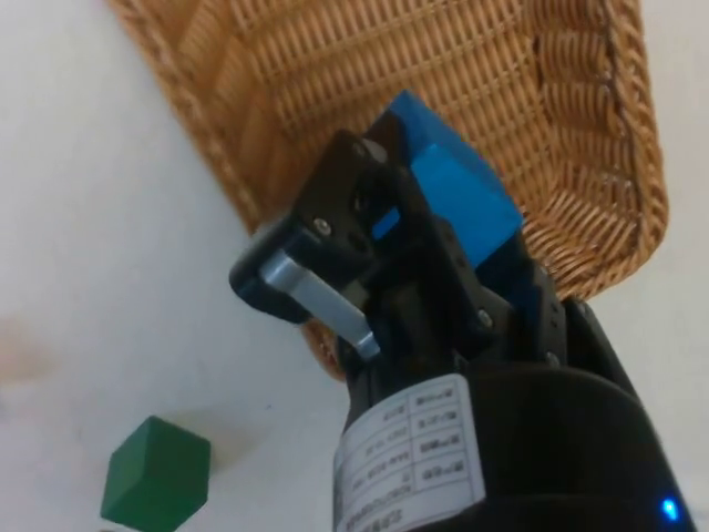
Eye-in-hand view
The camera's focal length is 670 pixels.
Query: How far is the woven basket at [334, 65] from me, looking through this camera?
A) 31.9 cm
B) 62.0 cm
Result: A) 31.9 cm
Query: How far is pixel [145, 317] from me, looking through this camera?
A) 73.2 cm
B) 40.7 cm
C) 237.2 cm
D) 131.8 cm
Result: B) 40.7 cm
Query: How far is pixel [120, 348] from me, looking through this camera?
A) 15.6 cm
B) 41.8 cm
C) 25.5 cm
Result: B) 41.8 cm
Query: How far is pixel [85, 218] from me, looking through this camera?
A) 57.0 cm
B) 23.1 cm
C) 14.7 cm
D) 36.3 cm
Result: D) 36.3 cm
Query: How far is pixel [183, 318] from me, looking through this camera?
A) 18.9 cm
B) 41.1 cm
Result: B) 41.1 cm
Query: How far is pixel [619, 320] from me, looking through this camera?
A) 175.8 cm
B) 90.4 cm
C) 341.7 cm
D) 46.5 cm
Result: D) 46.5 cm
